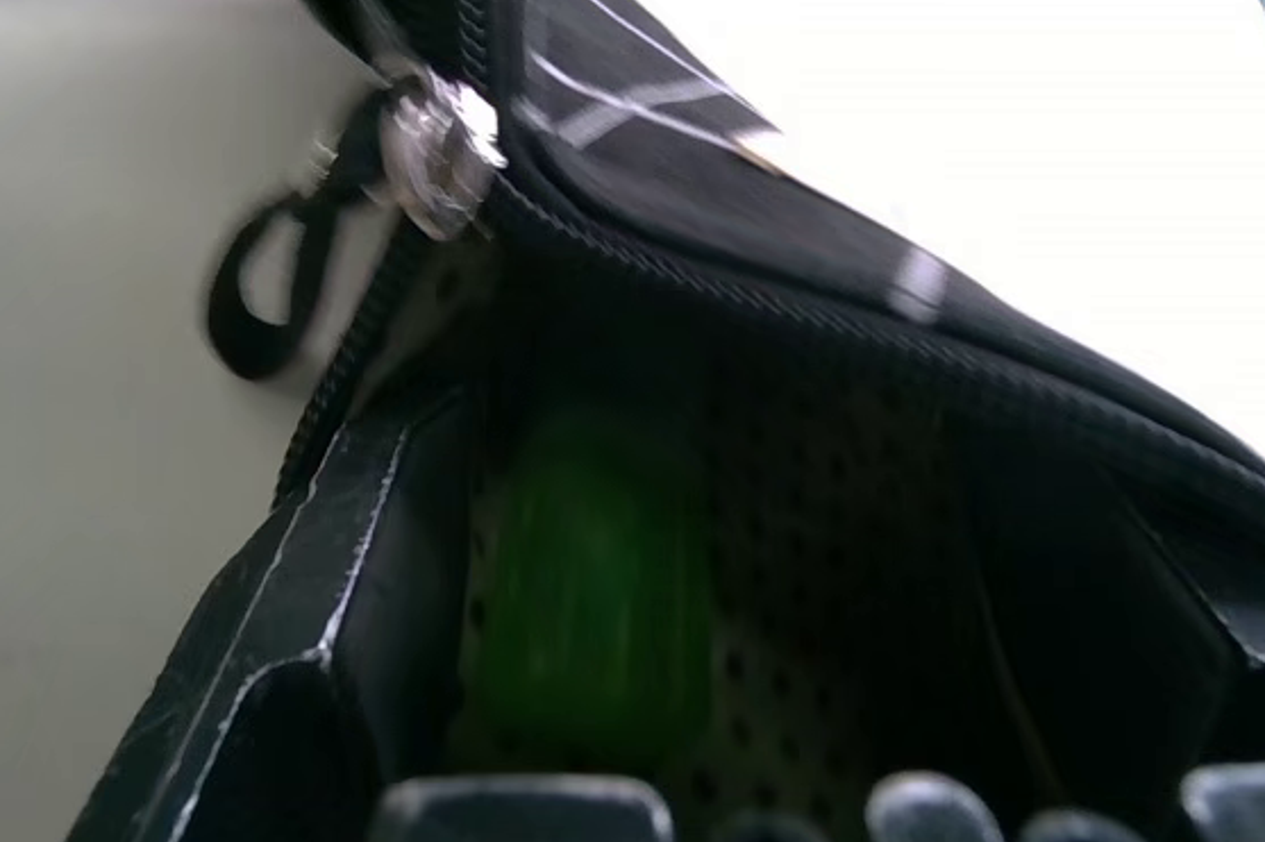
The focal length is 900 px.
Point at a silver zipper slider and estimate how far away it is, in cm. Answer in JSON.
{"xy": [439, 128], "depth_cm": 7.0}
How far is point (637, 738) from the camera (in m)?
0.075
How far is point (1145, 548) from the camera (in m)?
0.064
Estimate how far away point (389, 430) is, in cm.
7.6
